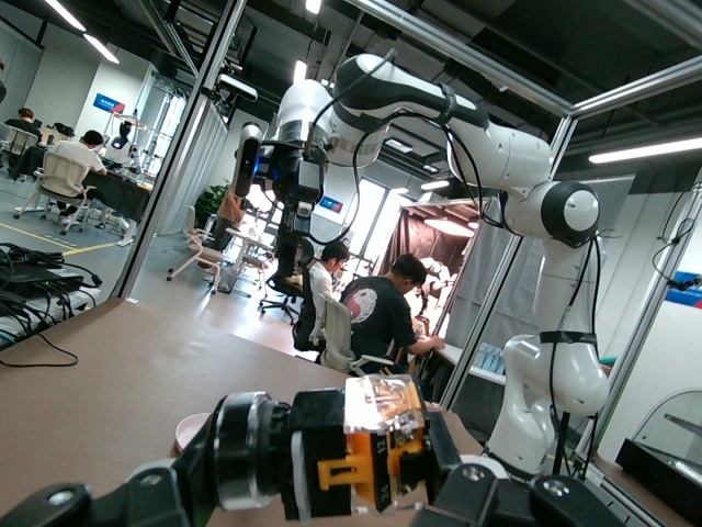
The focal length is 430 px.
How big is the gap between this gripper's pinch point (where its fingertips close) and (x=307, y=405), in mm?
30

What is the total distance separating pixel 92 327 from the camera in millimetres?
1105

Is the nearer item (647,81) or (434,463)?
(434,463)

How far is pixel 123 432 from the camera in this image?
729mm

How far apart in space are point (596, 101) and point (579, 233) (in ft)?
3.769

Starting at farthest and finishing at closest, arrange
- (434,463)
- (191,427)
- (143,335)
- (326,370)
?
(326,370) > (143,335) > (191,427) > (434,463)

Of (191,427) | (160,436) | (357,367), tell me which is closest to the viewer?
(160,436)

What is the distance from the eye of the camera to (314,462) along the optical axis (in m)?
0.125

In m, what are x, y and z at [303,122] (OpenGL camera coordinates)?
(-0.085, 0.243, -0.708)

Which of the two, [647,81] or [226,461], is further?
[647,81]

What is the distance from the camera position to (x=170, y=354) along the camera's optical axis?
113.6 cm

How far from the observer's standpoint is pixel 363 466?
0.410 ft

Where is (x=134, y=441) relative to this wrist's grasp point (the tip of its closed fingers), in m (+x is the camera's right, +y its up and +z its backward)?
(-0.362, -0.231, -0.549)

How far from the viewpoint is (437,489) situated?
0.119m

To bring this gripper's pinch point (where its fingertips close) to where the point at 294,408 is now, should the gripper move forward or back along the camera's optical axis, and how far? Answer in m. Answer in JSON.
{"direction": "back", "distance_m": 0.025}

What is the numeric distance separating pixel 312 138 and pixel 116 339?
781mm

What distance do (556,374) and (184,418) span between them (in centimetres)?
75.1

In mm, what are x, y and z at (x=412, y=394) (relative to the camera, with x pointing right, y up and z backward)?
(20, -44, -148)

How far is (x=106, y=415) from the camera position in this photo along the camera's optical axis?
2.481ft

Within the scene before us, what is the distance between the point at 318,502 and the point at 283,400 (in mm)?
1059

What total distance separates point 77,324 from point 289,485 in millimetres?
1182

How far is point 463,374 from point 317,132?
137.3 centimetres

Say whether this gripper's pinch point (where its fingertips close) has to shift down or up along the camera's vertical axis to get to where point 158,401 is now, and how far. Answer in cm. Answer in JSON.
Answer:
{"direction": "down", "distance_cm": 21.3}

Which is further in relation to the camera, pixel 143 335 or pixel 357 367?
pixel 357 367

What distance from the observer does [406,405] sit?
0.141 meters

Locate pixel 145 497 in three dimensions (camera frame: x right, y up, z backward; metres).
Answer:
(-0.051, -0.056, -0.104)

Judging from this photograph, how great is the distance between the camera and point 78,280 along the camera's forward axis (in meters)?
1.275
